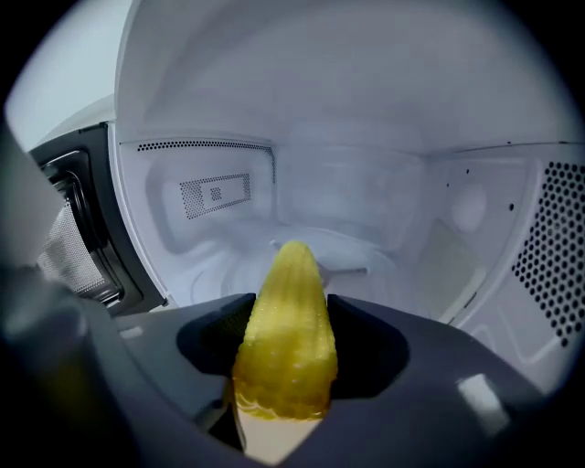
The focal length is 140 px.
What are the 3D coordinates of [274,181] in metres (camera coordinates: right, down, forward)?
(-0.044, -0.113, 0.309)

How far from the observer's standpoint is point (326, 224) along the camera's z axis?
0.285 metres

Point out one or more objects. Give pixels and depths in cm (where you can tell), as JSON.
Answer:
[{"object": "perforated wall", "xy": [554, 246]}, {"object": "corn cob", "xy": [284, 340], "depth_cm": 5.9}]

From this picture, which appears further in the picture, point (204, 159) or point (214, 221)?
point (214, 221)

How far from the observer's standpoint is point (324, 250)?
22.9cm

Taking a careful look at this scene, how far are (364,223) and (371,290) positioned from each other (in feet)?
0.426

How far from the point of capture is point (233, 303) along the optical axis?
70 mm

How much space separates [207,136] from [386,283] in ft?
1.023

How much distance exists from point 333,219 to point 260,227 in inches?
6.20

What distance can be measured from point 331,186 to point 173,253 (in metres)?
0.281

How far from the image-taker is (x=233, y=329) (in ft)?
0.205

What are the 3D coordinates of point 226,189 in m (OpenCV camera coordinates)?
(-0.123, -0.073, 0.232)

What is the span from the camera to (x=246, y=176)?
0.263m

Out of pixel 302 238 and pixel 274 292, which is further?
pixel 302 238

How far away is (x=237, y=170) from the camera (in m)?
0.237

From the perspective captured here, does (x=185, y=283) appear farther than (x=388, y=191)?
No

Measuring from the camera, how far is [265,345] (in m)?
0.056

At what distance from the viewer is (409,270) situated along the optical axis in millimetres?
169
